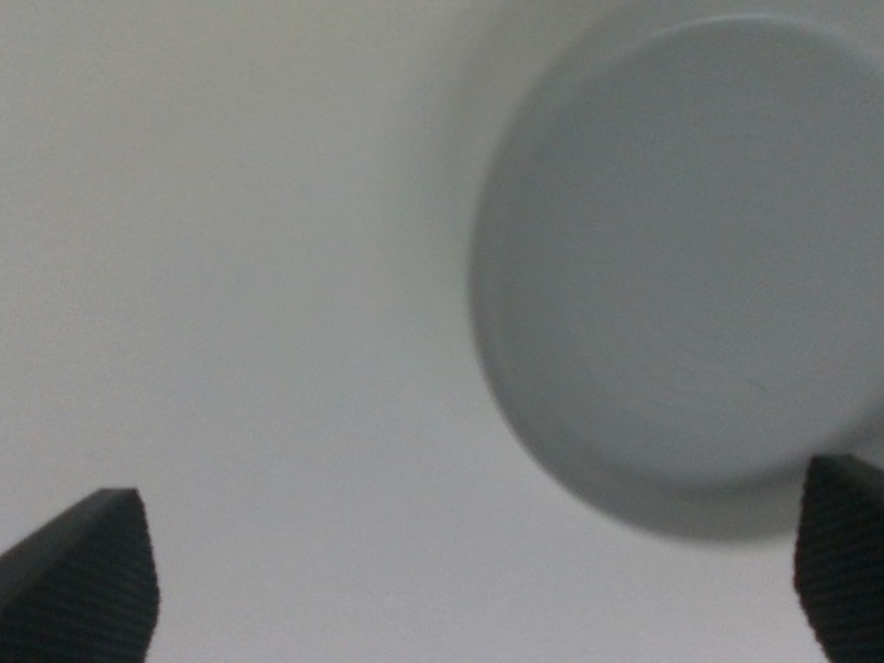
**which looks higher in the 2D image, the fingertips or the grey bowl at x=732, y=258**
the grey bowl at x=732, y=258

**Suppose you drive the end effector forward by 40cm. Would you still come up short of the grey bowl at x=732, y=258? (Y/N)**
N

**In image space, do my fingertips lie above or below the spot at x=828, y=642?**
above

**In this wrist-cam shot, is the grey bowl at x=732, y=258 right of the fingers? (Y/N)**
Y

